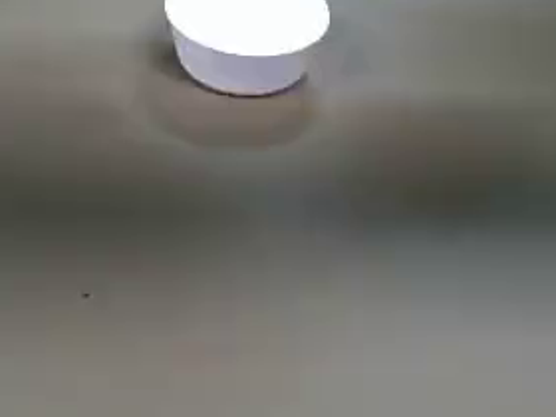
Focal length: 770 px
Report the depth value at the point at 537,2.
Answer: About 698 millimeters
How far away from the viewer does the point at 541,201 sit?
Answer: About 515 millimeters
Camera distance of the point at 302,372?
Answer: About 405 millimeters
